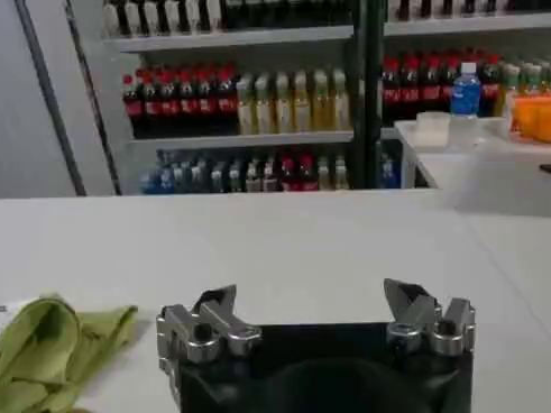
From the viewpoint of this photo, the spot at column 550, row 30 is 1.45 metres away.
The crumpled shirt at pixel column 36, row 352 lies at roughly 0.36 metres from the camera.
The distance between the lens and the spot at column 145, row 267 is 0.54 metres.
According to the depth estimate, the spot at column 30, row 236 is 0.67 metres from the camera.
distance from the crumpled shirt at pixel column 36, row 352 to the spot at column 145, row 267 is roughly 0.19 metres
